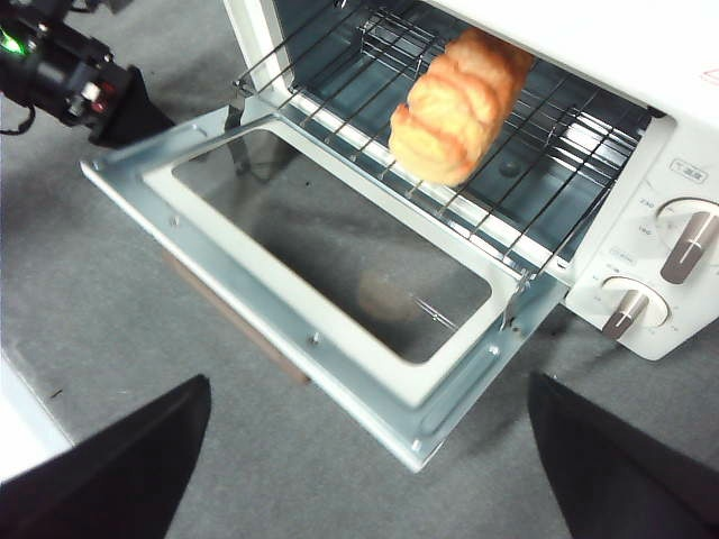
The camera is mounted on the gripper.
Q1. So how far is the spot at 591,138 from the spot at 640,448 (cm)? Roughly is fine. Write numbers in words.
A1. Thirty-seven centimetres.

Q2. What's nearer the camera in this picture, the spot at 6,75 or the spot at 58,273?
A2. The spot at 6,75.

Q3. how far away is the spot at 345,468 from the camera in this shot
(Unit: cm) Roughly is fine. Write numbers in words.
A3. Thirty-three centimetres.

